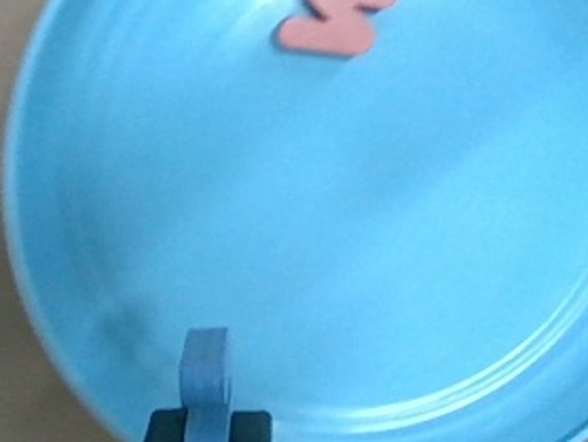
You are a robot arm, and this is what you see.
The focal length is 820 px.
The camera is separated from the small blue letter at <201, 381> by 156mm.
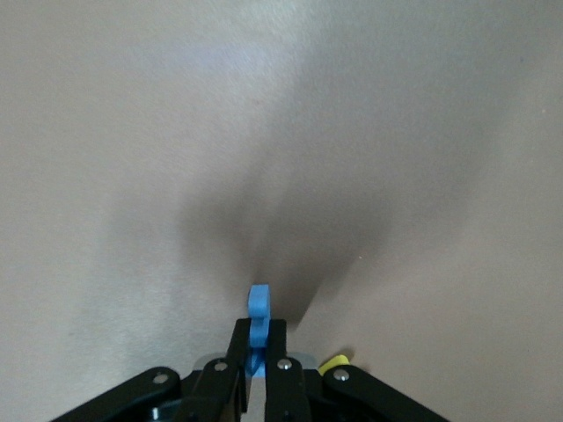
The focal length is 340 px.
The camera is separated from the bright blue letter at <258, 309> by 146mm.
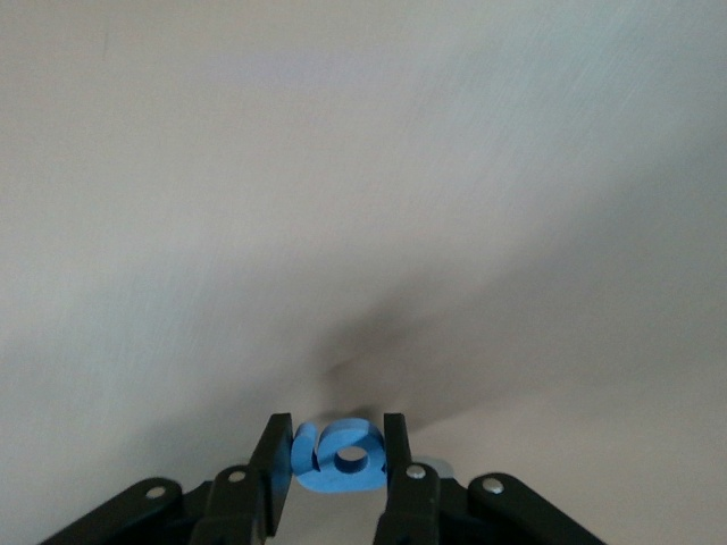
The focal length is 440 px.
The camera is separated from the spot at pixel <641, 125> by 158mm.
